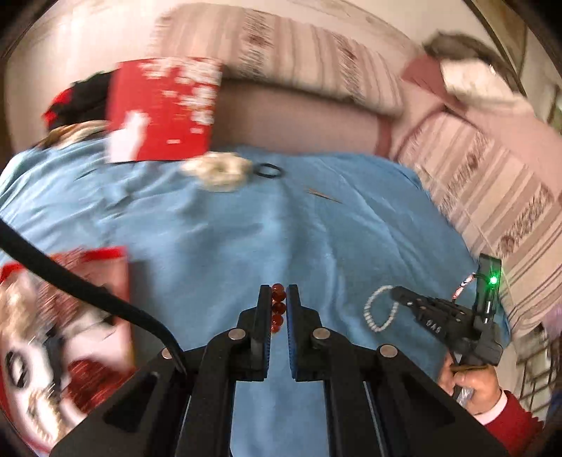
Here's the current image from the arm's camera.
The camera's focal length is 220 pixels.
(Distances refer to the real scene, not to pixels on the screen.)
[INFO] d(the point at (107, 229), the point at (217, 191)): 202 millimeters
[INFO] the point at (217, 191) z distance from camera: 365 millimeters
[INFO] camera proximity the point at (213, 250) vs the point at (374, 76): the point at (213, 250)
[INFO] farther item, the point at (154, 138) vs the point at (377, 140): the point at (377, 140)
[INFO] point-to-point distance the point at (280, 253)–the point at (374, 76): 621 millimeters
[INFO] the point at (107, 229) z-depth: 252 millimeters
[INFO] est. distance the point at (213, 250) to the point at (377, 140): 645 millimeters
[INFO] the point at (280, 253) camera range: 303 millimeters
